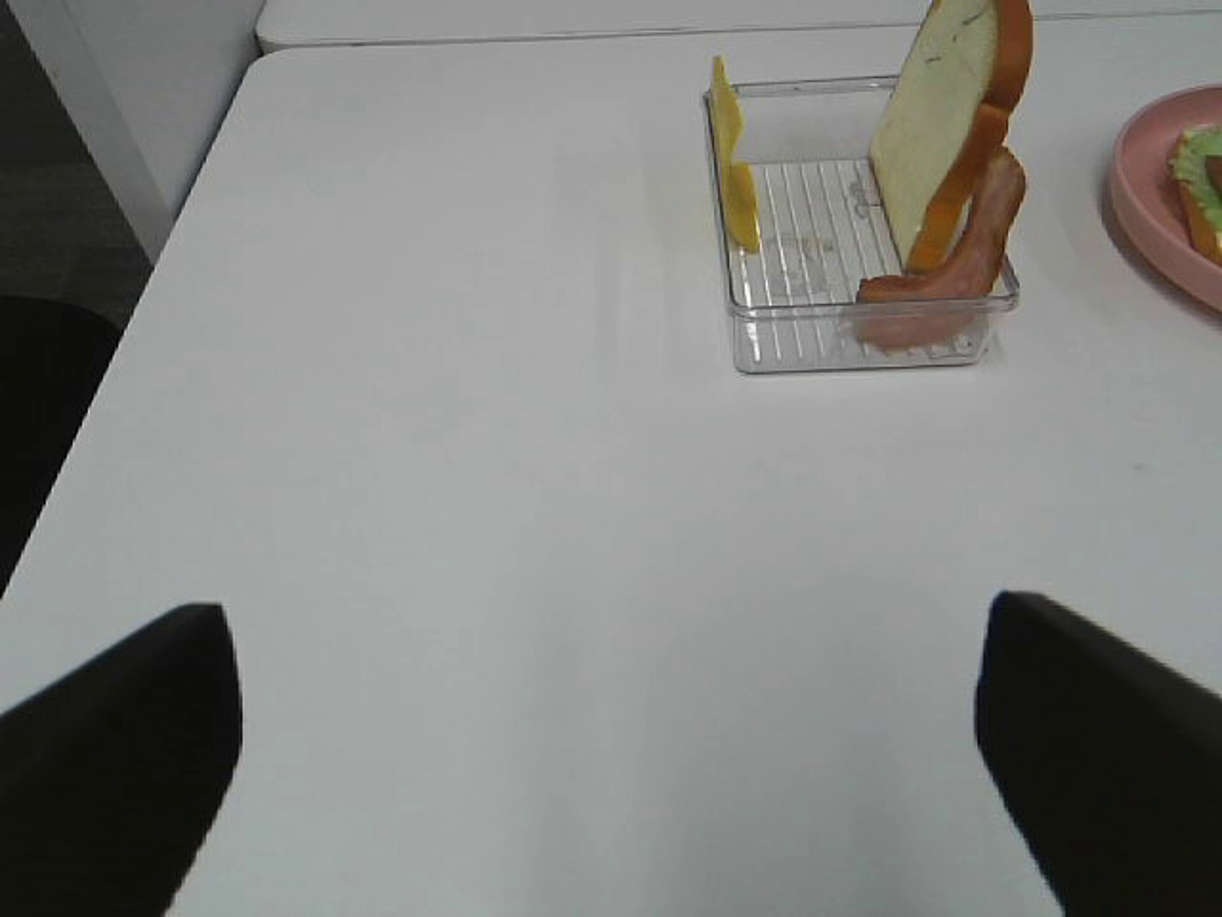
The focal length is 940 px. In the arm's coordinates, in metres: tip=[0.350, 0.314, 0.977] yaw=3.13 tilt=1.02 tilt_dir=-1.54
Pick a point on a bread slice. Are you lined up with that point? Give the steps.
Bread slice: at (961, 85)
Going straight down, the gripper lands: below the picture
Offset right in the picture ≈ 0.167 m
Offset up in the picture ≈ 0.360 m
Picture right, in the arm's axes = (cos(yaw), sin(yaw)) = (cos(3.13), sin(3.13)) = (-1.000, 0.012)
Picture up, in the arm's axes = (-sin(yaw), cos(yaw)) = (-0.012, -1.000)
Move = offset right × picture right + offset up × picture up = 0.167 × (-1.000, 0.012) + 0.360 × (-0.012, -1.000) = (-0.171, -0.358) m
Goal = tip + move = (0.350, 0.314) + (-0.171, -0.358) = (0.179, -0.044) m
Length of the move = √((-0.171)² + (-0.358)²) = 0.397 m
Lined up (within 0.02 m)? 0.397 ≥ 0.02, so no
